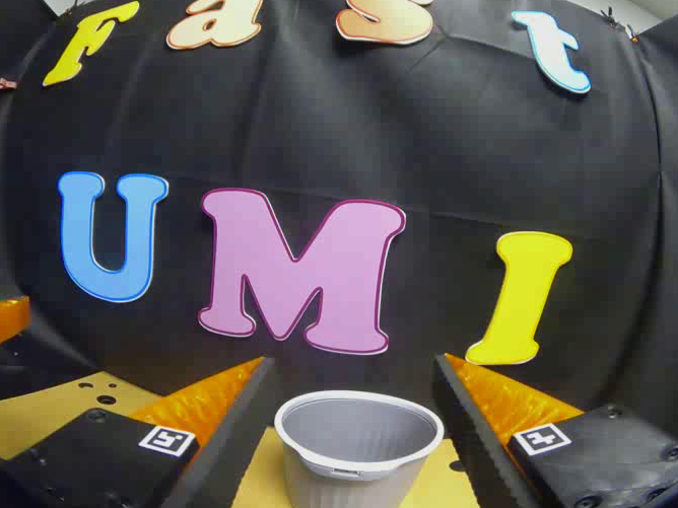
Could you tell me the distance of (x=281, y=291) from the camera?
584mm

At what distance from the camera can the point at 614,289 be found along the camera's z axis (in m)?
0.521

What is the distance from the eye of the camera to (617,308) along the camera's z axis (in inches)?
20.77

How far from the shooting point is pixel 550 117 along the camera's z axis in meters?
0.480

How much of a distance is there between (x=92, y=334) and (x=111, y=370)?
12.8cm

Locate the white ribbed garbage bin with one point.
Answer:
(359, 454)

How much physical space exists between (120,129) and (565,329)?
108.3cm

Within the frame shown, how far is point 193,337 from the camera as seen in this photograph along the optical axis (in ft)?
2.149

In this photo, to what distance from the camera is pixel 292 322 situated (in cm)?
59.7

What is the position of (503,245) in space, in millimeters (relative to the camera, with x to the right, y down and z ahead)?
(292, -10, 523)

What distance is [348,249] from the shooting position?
55.5 centimetres

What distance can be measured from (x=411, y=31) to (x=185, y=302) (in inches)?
30.91

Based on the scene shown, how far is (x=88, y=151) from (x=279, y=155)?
461 mm

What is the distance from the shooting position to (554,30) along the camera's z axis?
442 millimetres

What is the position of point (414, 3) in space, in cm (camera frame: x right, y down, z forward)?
(15.4, -58.1, 46.4)
